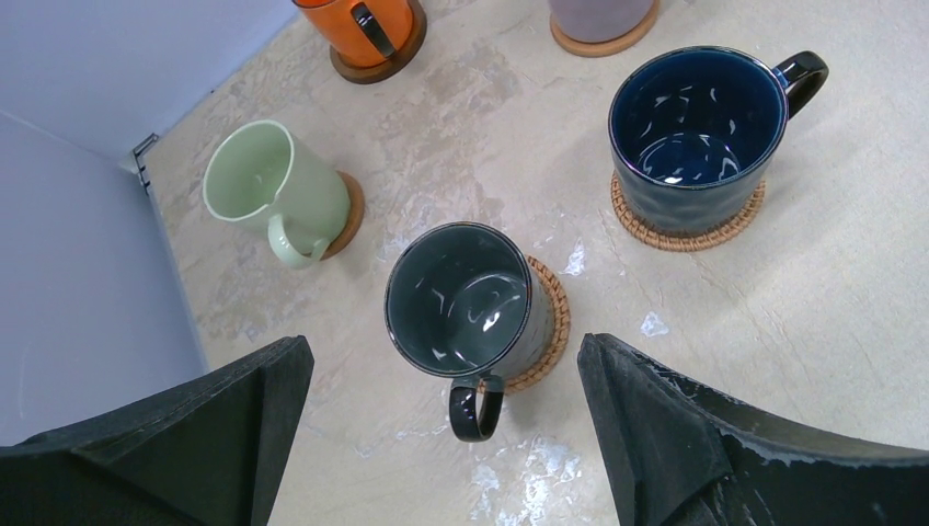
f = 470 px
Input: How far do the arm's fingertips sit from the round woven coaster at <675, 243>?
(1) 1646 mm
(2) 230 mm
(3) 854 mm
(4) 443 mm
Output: 2
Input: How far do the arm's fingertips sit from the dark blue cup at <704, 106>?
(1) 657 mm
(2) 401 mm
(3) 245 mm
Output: 3
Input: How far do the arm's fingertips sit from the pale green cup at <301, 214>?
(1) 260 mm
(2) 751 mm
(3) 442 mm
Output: 1
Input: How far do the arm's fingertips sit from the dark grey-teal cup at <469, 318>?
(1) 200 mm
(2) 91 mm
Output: 1
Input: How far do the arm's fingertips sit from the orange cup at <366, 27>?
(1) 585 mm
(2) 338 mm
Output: 2
